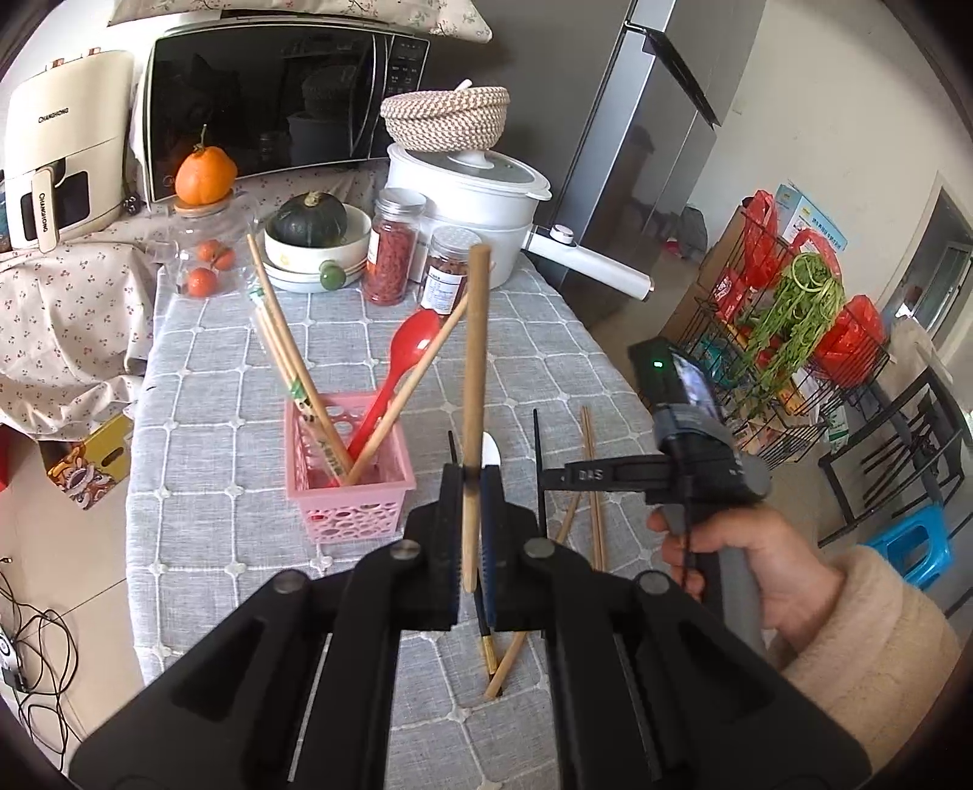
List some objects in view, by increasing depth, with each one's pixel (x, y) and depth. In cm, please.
- pink plastic basket: [371, 508], 23.0 cm
- red spoon: [409, 343], 24.2 cm
- orange pumpkin: [206, 176], 29.6 cm
- glass jar: [202, 250], 36.9 cm
- woven basket: [472, 118], 37.4 cm
- white bowl: [284, 257], 40.2 cm
- glass jar: [393, 237], 40.6 cm
- dark green pumpkin: [312, 219], 40.6 cm
- white electric pot: [494, 195], 41.0 cm
- glass jar: [443, 285], 42.3 cm

